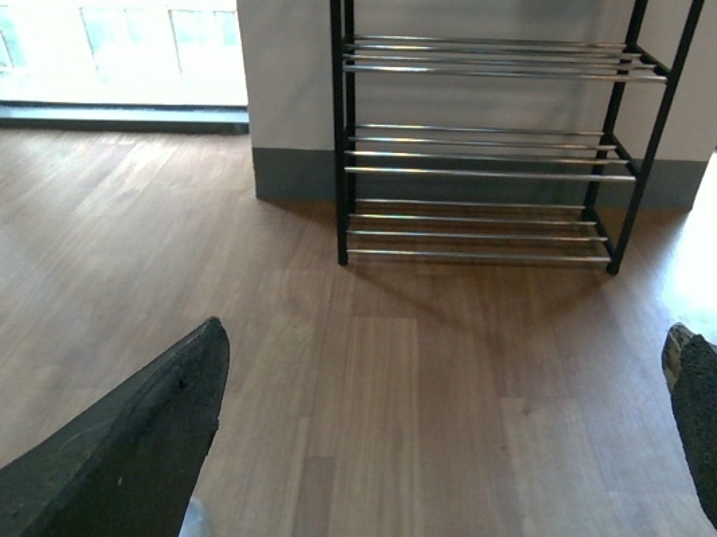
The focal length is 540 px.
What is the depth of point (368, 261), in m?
0.96
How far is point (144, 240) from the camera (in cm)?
102.3
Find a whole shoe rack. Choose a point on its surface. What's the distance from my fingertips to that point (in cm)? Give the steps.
Where the fingertips would meet: pixel (440, 337), depth ≈ 10.2 cm
Whole shoe rack: pixel (586, 156), depth ≈ 110.0 cm
Forward = object depth − fingertip depth = 110.0 − 10.2 = 99.8 cm
Right of the fingertips ≈ 38.6 cm
Down from the fingertips ≈ -16.1 cm
Straight-line distance = √(forward² + right² + down²) = √(99.8² + 38.6² + (-16.1)²) = 108.2 cm
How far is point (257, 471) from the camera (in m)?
0.62
